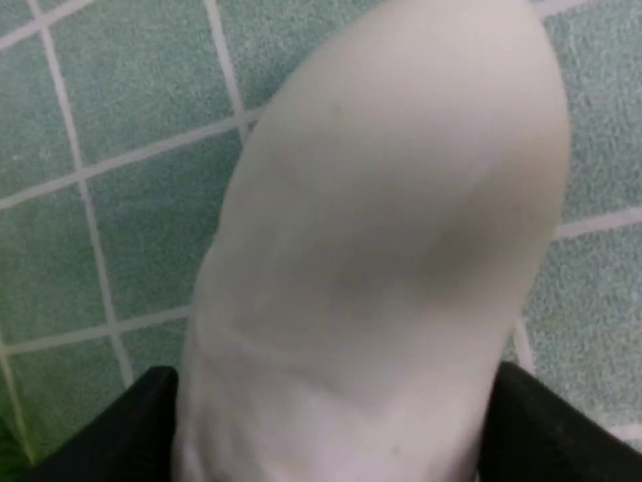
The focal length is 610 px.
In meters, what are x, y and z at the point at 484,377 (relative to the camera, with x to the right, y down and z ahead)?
(0.026, 0.022, 0.098)

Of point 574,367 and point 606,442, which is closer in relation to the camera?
point 606,442

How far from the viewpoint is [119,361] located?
0.15 meters

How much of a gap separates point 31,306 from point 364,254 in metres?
0.12

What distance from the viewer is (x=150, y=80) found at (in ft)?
0.47

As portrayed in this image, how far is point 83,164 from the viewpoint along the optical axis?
15.2 centimetres

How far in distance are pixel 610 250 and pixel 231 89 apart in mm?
84

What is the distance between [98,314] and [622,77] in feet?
0.42

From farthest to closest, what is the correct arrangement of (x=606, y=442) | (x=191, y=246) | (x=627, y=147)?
(x=191, y=246)
(x=627, y=147)
(x=606, y=442)

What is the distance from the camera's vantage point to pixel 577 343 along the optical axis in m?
0.12

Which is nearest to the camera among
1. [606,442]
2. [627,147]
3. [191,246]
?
[606,442]

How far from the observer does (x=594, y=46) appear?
109 mm

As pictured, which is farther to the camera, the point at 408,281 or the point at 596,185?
the point at 596,185

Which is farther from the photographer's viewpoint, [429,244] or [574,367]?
[574,367]

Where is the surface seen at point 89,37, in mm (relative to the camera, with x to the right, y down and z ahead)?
(-56, -49, 147)

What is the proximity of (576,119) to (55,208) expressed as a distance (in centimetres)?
12.4

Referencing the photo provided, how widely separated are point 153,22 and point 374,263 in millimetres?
88

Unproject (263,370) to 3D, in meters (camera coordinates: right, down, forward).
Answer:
(-0.008, 0.019, 0.089)

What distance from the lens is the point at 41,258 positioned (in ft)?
0.53

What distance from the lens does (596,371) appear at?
11.4 centimetres

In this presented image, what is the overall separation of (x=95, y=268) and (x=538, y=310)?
0.11m

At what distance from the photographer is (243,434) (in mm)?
89

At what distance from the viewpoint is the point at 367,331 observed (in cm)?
8.8
